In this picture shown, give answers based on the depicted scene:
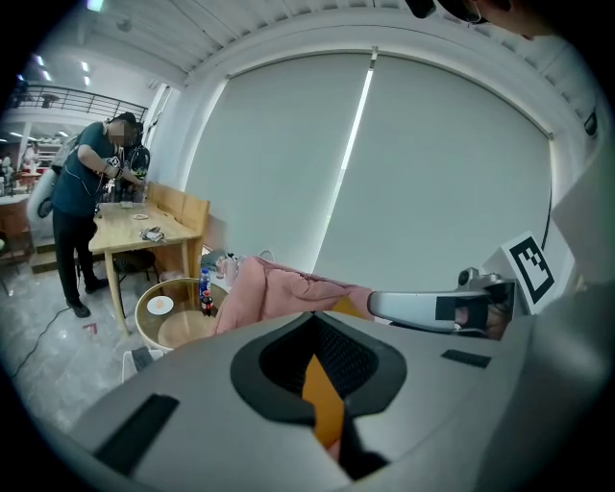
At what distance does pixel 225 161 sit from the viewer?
1.148 metres

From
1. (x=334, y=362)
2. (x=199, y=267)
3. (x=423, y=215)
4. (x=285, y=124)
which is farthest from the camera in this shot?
(x=199, y=267)

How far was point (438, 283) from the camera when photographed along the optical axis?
0.693m

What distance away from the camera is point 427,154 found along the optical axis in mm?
646

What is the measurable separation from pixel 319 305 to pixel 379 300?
56.4cm

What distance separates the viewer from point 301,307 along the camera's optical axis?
62.4cm

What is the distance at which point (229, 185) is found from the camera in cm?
115.8

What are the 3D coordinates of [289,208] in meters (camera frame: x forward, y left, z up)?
(1.017, 0.140, 0.262)

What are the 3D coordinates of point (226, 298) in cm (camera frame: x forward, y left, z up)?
(51.1, 32.9, -21.5)

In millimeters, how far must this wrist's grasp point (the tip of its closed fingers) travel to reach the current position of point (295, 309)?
570

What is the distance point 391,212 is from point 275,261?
0.877m

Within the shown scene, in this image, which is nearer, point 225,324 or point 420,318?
point 420,318

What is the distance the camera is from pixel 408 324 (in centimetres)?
9.7

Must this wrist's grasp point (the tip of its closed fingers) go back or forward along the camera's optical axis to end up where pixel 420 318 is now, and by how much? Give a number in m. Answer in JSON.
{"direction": "back", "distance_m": 0.018}

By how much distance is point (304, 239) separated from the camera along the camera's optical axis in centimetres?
101.2

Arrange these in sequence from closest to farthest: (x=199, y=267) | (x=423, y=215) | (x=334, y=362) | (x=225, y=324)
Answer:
1. (x=334, y=362)
2. (x=225, y=324)
3. (x=423, y=215)
4. (x=199, y=267)

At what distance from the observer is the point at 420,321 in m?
0.091

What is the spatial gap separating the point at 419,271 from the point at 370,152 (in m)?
0.783

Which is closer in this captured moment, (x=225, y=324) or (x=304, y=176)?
(x=225, y=324)

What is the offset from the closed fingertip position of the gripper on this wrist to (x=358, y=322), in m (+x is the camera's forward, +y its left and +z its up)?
(-0.019, -0.026, -0.001)

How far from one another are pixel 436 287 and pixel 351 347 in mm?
1005

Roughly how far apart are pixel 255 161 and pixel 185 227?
82.4 centimetres

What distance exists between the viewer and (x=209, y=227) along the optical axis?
1.275m

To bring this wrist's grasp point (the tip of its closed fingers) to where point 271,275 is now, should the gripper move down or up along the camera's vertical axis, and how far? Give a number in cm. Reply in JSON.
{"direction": "down", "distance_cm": 8.9}

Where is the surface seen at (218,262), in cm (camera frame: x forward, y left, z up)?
(108.5, 75.3, -15.3)

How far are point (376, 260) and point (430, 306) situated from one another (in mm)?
789

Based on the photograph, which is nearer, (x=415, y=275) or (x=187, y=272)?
(x=415, y=275)
